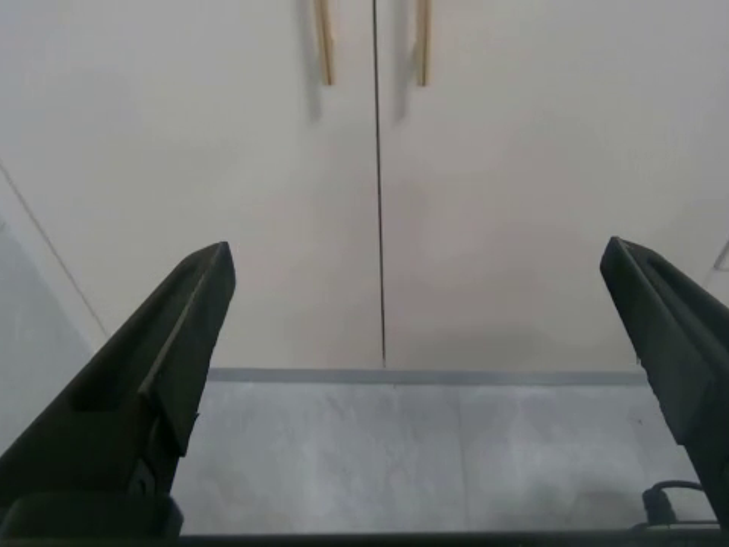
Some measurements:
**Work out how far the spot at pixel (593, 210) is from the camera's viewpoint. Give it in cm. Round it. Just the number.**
54

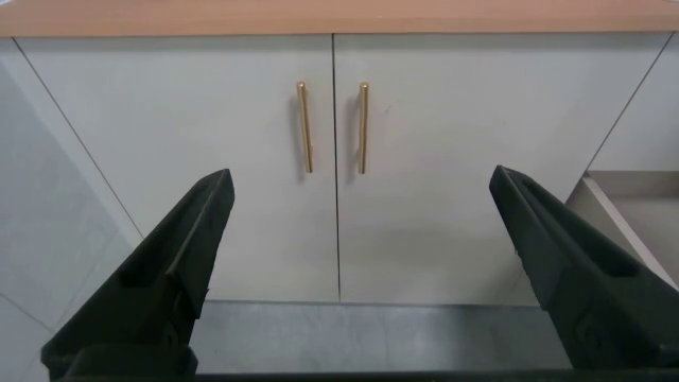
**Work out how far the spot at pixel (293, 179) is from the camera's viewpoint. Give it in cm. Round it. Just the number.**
58

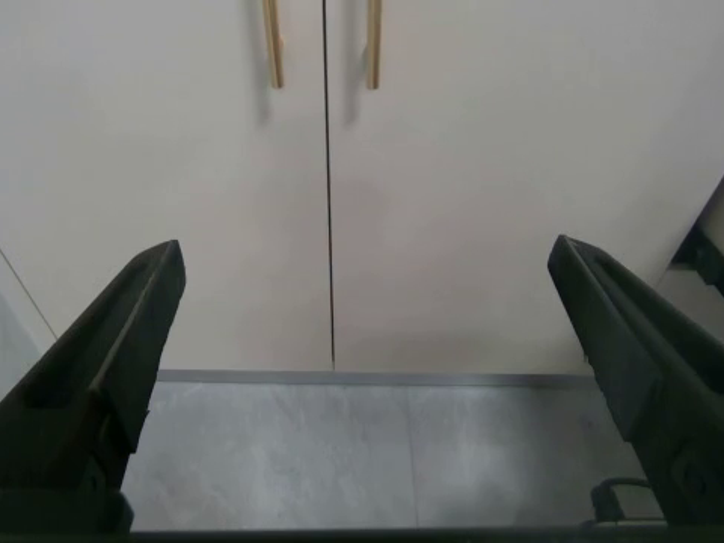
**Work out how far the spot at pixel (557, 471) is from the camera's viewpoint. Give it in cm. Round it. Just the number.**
75

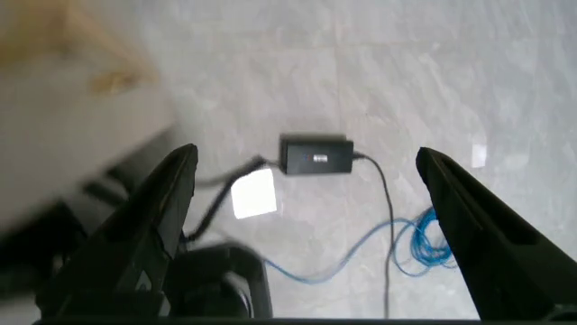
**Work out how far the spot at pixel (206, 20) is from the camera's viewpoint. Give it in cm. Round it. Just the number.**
73

